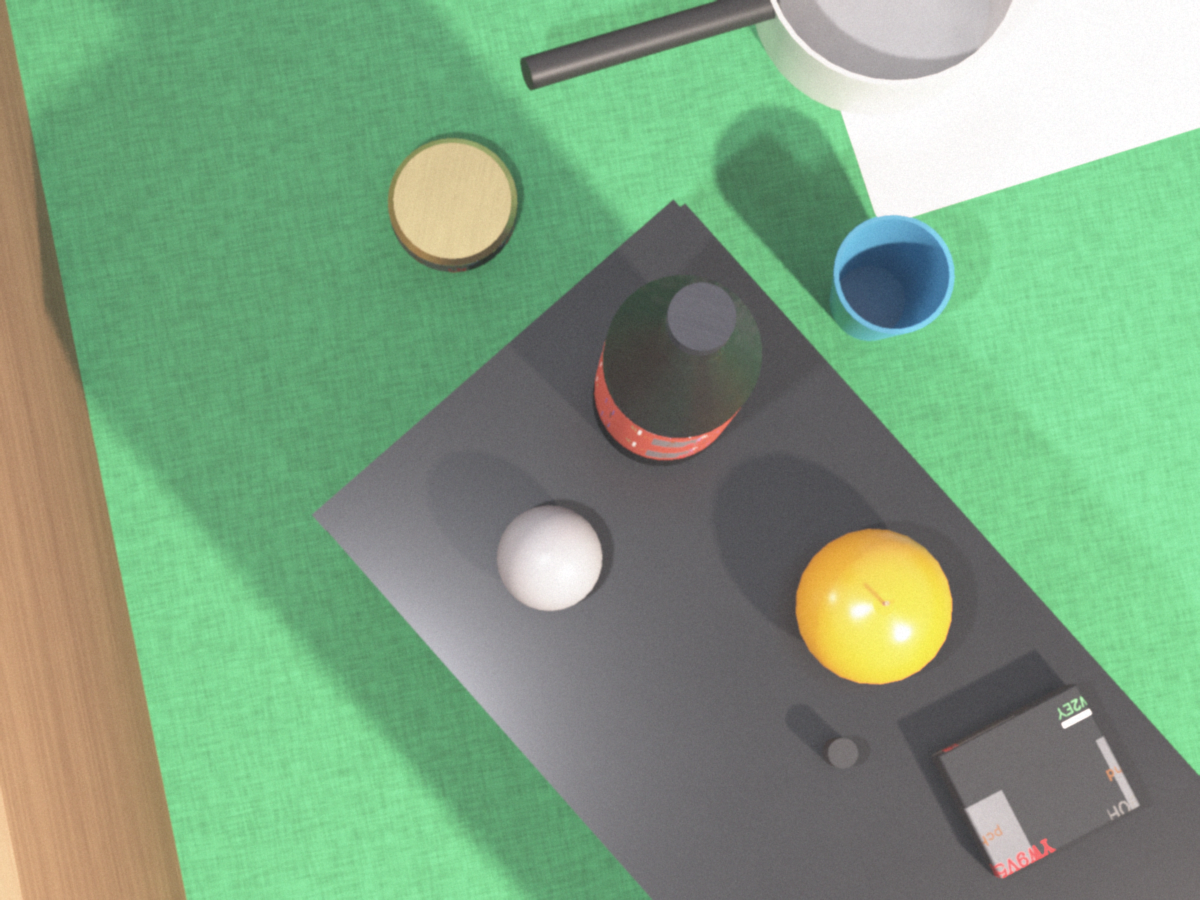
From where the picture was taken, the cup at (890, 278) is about 5.5 ft away.
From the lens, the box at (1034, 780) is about 4.4 ft away.
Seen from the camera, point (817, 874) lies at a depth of 4.5 ft.
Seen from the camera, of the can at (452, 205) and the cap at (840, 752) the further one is the can.
